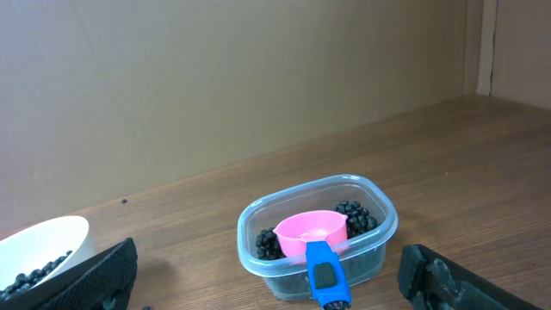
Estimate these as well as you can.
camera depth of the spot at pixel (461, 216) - 13 in
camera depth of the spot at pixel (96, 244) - 19 in
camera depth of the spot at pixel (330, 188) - 14 in
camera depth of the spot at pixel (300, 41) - 22 in
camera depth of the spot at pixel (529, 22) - 20 in
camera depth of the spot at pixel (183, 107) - 23 in
